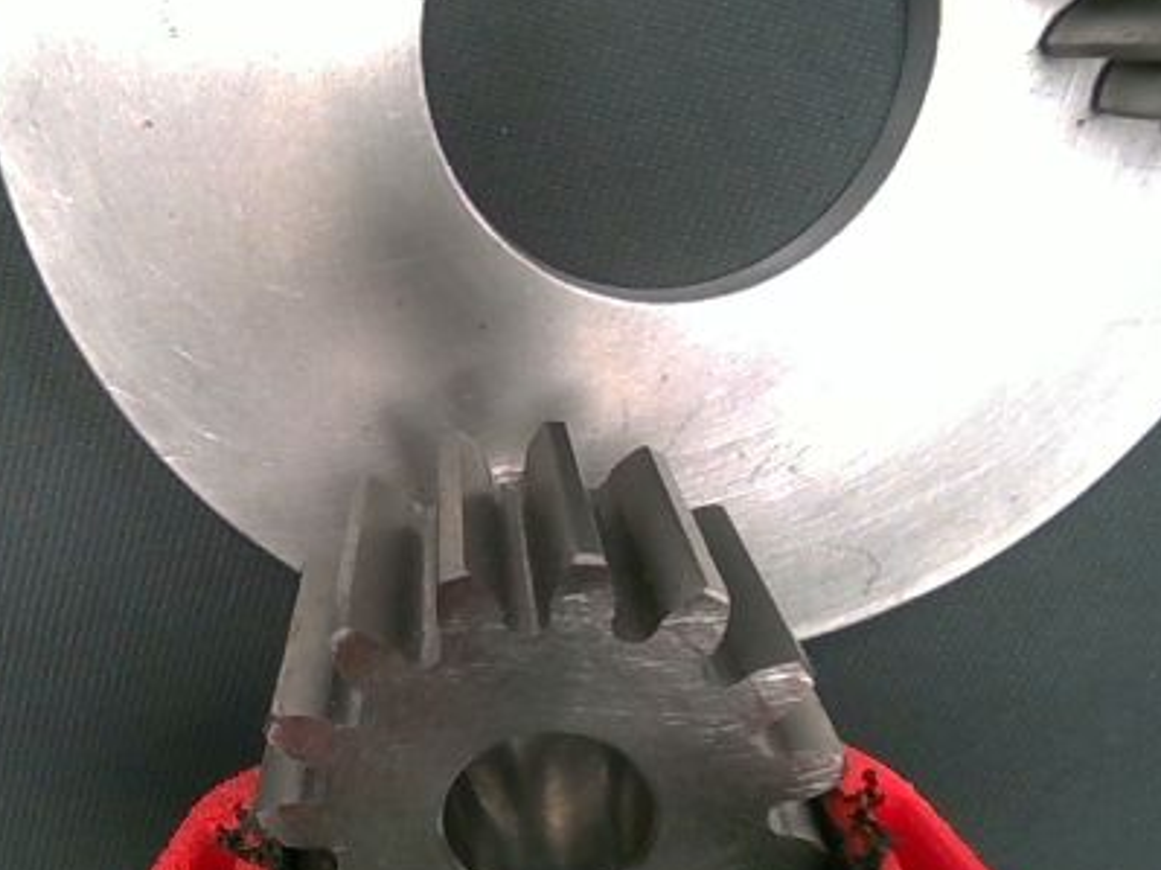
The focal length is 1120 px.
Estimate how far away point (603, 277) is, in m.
0.121
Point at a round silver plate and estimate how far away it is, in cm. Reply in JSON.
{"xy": [272, 272], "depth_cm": 11.4}
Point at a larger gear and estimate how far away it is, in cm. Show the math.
Pixel: (563, 635)
Endpoints: (300, 850), (779, 618)
Apparent size = √((779 − 300)² + (850 − 618)²) = 532 px
True size ≈ 3.8 cm
Distance from the camera = focal length × true size / apparent size = 1120 × 3.8 / 532 = 8.0 cm
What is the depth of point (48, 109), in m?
0.107
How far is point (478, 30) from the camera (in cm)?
11.2
